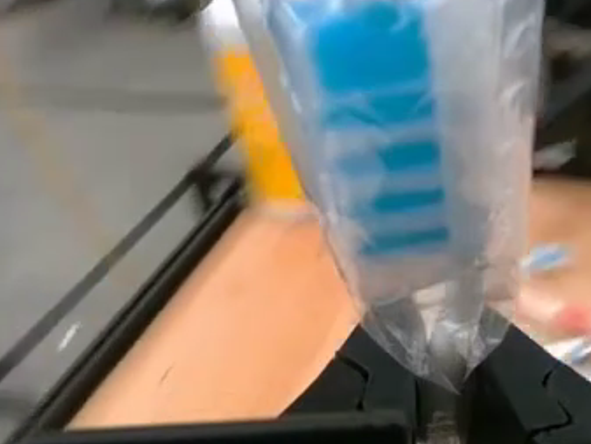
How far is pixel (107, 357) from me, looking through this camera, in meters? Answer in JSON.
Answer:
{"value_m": 0.48}
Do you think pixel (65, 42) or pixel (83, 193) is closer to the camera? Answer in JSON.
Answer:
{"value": "pixel (83, 193)"}
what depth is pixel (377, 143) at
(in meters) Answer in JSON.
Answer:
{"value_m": 0.06}
